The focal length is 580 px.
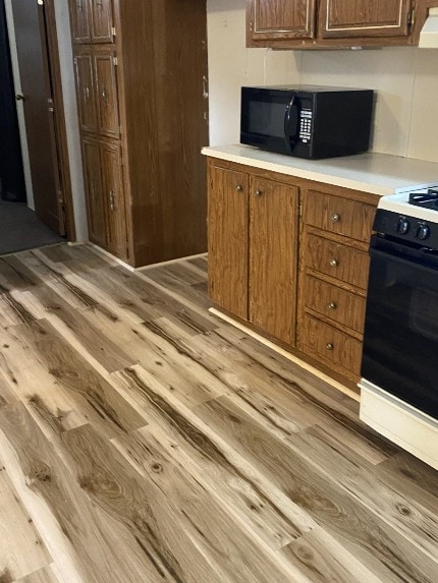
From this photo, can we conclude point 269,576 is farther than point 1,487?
No

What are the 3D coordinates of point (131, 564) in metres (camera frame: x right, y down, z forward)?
(-0.26, 0.81, 1.80)

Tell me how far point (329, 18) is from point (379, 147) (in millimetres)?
670

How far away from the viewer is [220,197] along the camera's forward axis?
9.95ft

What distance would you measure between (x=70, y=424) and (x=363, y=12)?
2.07 meters

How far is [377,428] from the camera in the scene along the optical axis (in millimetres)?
2287

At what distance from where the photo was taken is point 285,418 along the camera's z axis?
2.46m

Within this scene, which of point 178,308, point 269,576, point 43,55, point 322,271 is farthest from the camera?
point 43,55

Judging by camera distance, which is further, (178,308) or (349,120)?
(178,308)

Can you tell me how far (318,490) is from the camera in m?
2.07

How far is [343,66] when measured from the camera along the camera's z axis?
289 cm

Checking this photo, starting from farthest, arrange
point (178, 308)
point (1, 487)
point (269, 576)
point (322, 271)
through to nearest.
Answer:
1. point (178, 308)
2. point (322, 271)
3. point (1, 487)
4. point (269, 576)

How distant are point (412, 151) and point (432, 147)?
0.37 ft

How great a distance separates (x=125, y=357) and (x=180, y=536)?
1189 millimetres

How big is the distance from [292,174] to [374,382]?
94cm

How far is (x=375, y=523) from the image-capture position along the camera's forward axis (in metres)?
1.93

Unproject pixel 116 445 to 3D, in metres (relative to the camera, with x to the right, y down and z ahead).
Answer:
(-0.40, 0.59, 2.31)

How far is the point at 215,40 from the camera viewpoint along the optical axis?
3745 mm

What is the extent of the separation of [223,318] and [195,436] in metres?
1.06

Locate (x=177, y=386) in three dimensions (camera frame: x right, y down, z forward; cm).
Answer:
(-19, 43, 270)

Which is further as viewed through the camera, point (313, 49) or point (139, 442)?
point (313, 49)

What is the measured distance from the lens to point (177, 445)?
91.1 inches

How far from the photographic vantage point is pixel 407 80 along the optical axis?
2579 mm
